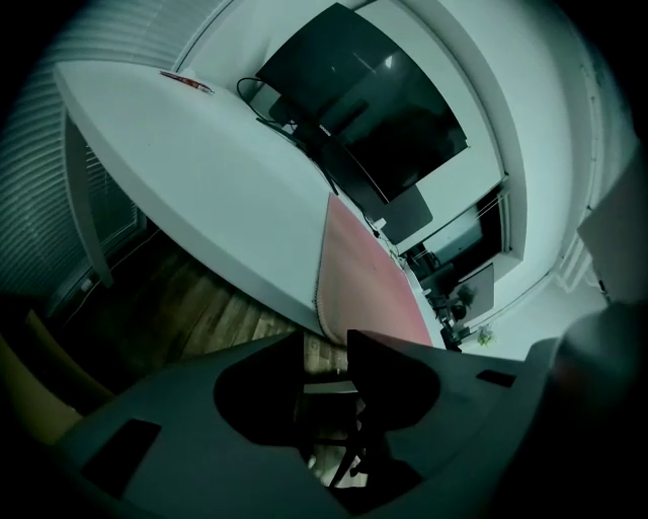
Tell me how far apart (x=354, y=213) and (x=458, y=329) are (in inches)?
80.83

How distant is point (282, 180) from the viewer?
0.221 metres

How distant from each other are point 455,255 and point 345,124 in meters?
1.536

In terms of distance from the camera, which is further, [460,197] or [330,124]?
[460,197]

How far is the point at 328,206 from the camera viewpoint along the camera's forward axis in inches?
12.35

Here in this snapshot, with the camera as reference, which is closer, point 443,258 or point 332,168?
point 332,168

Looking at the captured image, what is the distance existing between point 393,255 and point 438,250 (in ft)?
2.892

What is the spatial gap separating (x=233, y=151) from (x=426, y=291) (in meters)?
1.224

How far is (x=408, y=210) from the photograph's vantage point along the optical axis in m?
0.636

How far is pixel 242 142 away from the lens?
0.195 m

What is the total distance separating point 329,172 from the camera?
57.3 cm

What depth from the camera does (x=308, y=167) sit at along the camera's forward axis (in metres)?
0.404

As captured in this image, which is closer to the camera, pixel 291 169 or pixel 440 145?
pixel 291 169

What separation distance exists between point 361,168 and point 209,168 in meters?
0.465

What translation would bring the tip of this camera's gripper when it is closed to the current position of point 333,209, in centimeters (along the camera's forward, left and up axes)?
(21.8, -1.5, 16.4)

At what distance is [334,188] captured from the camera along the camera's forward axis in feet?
1.505

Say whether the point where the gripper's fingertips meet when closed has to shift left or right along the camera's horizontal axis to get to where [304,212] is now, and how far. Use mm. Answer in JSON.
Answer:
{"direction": "left", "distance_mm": 35}

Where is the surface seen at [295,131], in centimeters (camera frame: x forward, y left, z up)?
(46.2, 10.2, 47.1)

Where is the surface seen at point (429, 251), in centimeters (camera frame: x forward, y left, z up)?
(120.1, -94.5, 6.9)

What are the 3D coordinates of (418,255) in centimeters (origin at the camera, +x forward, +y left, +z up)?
(115.5, -79.3, 3.1)

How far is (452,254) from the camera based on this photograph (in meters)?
1.224

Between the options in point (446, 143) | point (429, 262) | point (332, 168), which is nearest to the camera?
point (446, 143)

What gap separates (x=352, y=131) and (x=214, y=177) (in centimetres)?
46.6

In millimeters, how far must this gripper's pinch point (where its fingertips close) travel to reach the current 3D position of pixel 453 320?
1458

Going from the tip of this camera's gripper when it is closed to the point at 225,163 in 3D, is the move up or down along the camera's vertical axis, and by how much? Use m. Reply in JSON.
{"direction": "up", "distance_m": 0.159}

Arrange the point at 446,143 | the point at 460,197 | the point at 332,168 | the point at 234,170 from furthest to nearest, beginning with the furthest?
the point at 460,197 > the point at 332,168 > the point at 446,143 > the point at 234,170

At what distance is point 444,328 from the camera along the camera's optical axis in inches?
28.78
